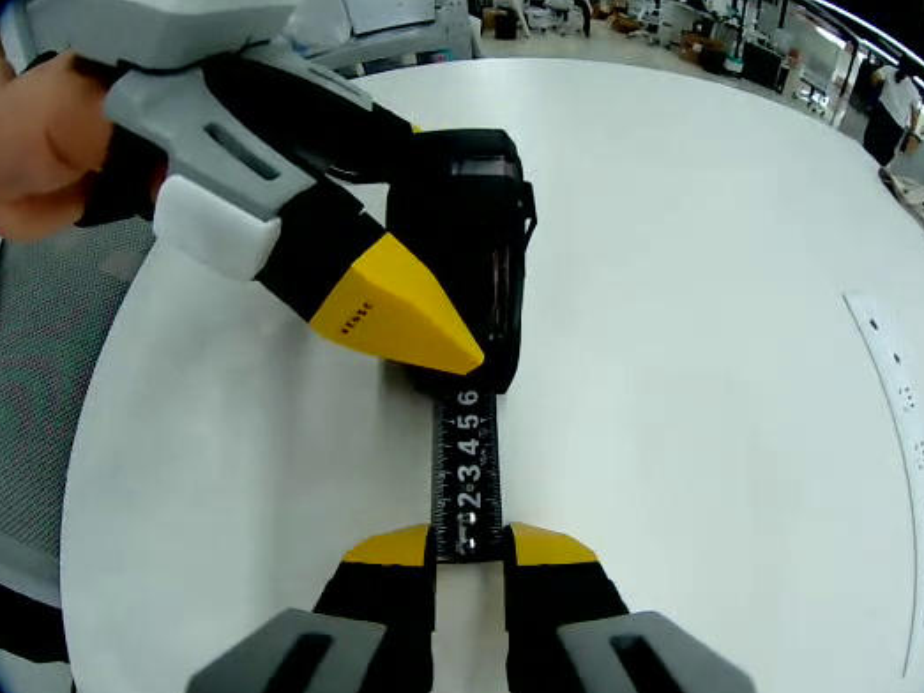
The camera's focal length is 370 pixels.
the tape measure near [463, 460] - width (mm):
22
